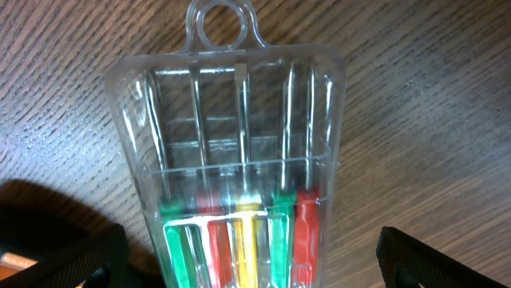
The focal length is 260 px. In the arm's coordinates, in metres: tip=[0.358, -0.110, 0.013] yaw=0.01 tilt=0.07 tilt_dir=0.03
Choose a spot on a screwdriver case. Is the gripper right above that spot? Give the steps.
Screwdriver case: at (226, 111)
Going straight down, the gripper lands at: (250, 212)
Error right in the picture ≈ -0.009 m
Error up in the picture ≈ 0.041 m
Picture right, in the arm's axes = (cos(yaw), sin(yaw)) = (cos(0.01), sin(0.01)) = (1.000, 0.010)
Picture up, in the arm's axes = (-sin(yaw), cos(yaw)) = (-0.010, 1.000)
Move = error right × picture right + error up × picture up = -0.009 × (1.000, 0.010) + 0.041 × (-0.010, 1.000) = (-0.009, 0.041) m
Target = tip + move = (0.358, -0.110) + (-0.009, 0.041) = (0.349, -0.069) m
Distance to move = √((-0.009)² + 0.041²) = 0.042 m
Lined up (within 0.02 m)? 0.042 ≥ 0.02, so no
